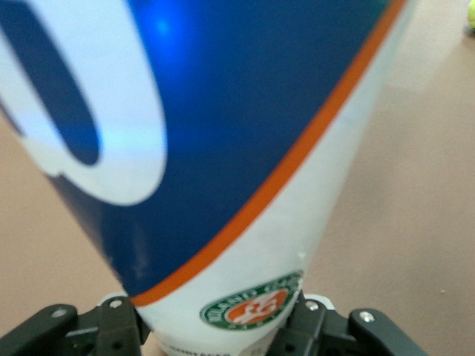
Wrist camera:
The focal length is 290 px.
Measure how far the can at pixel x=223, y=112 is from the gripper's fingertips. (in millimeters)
133 mm
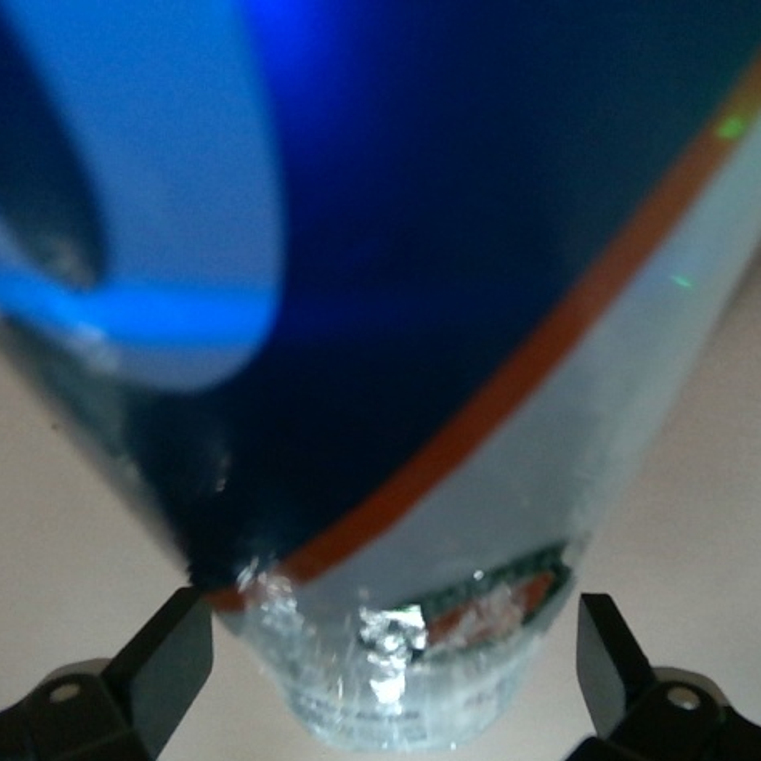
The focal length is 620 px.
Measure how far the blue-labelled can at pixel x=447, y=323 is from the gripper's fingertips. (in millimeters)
84 mm
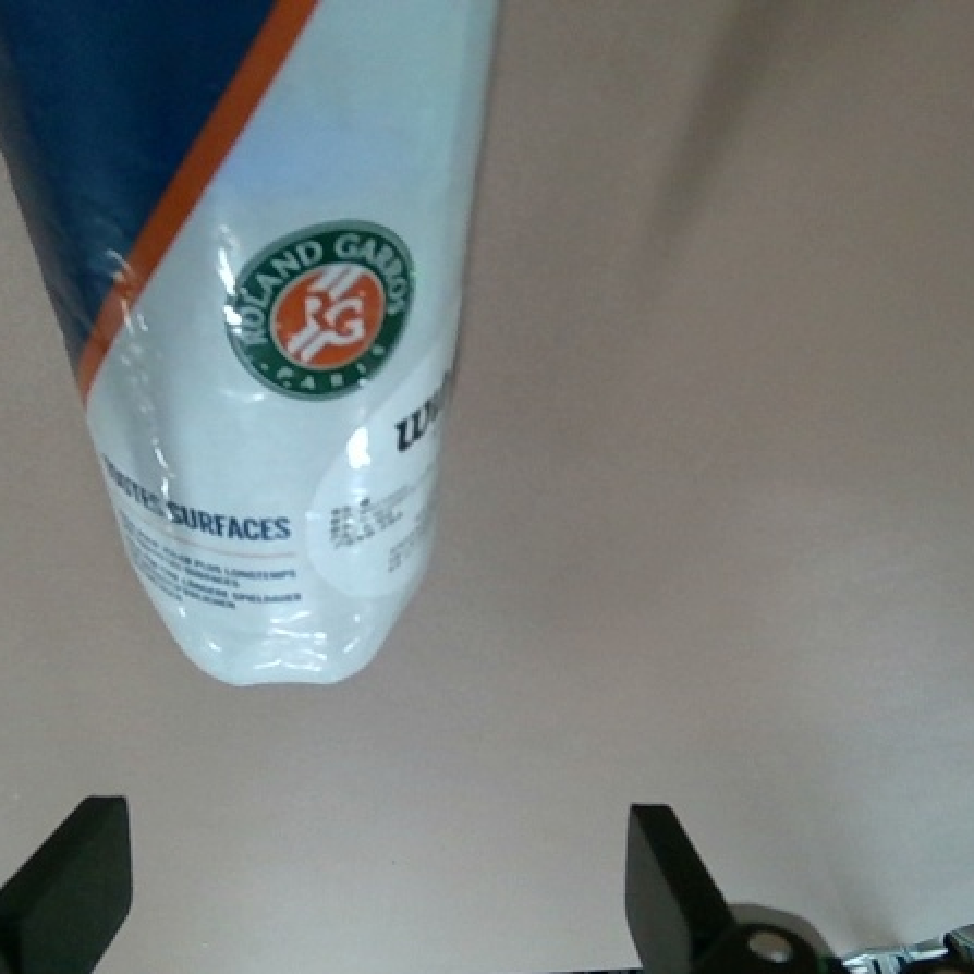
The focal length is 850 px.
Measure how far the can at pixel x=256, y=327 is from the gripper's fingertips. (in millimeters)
103 mm
